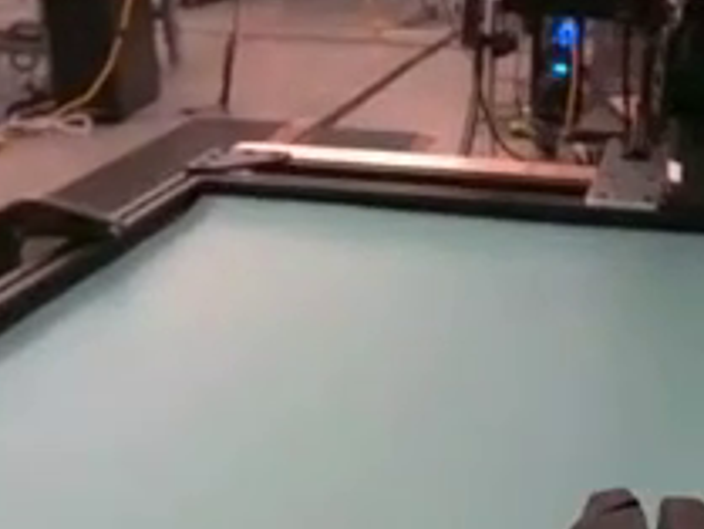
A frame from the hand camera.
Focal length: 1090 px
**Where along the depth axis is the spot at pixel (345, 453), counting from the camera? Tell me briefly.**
Somewhere near 47.8 cm.

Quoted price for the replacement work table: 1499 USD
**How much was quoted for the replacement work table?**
1499 USD

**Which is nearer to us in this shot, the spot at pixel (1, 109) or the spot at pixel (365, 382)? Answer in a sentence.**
That's the spot at pixel (365, 382).

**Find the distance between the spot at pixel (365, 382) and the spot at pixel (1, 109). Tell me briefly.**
Looks like 346.2 cm.

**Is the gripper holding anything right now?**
No, the gripper doesn't appear to be holding anything.

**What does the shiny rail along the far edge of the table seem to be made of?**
Metal

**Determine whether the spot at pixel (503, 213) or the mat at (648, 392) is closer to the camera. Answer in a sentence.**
It looks like the mat at (648, 392) is nearer.

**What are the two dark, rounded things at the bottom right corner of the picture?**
They look like the tips of the gripper's fingers.

